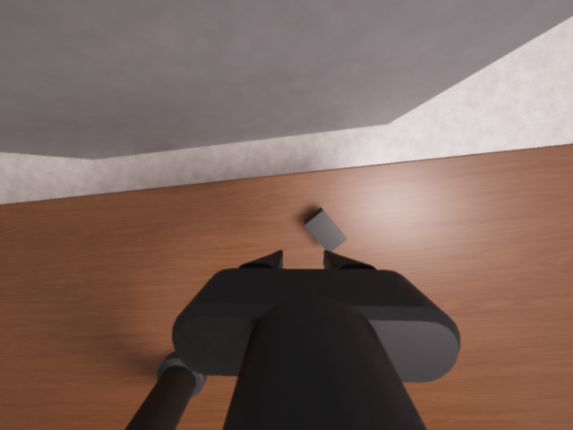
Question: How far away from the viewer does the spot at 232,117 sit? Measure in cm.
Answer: 70.1 centimetres

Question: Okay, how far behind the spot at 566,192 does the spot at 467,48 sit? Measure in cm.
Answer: 12.9 centimetres

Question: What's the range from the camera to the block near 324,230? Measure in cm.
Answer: 28.9 centimetres

